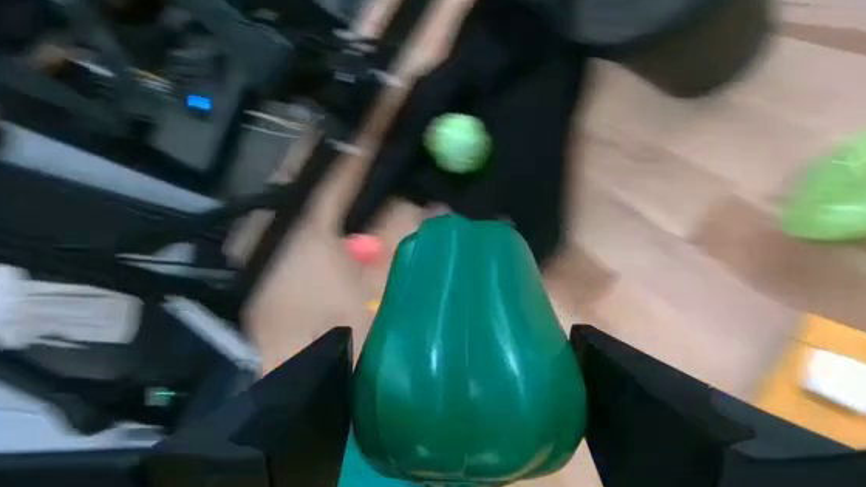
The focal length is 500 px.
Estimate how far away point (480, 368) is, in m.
0.09
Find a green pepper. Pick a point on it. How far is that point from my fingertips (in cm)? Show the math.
Where the fingertips would meet: pixel (469, 347), depth ≈ 10.9 cm
Green pepper: pixel (467, 353), depth ≈ 8.7 cm
Forward = object depth - fingertip depth = 8.7 - 10.9 = -2.2 cm
Right of the fingertips ≈ -0.2 cm
Down from the fingertips ≈ -0.3 cm
Distance = sqrt(forward^2 + right^2 + down^2) = sqrt((-2.2)^2 + (-0.2)^2 + (-0.3)^2) = 2.2 cm
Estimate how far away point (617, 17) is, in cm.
30.6
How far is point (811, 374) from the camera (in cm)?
23.9
